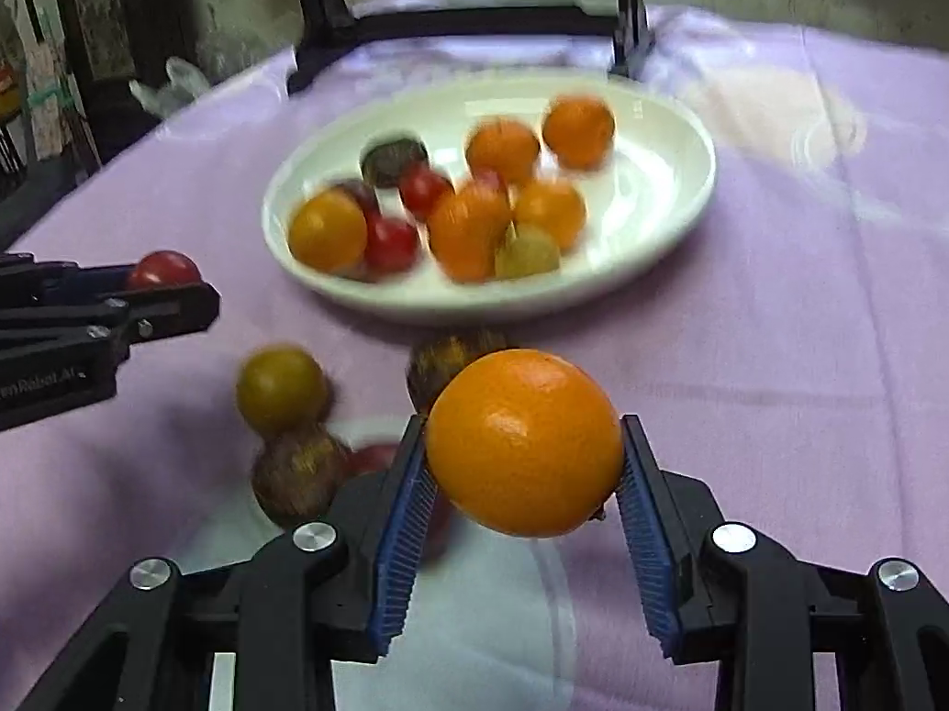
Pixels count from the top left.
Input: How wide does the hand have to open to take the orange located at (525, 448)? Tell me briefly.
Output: Roughly 3.7 cm.
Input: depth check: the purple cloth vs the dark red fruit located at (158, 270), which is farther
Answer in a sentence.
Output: The purple cloth is deeper.
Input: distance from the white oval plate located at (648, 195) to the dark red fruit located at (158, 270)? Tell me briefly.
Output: Just about 24.9 cm.
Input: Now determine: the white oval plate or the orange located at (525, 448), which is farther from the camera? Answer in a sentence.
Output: I'd go with the white oval plate.
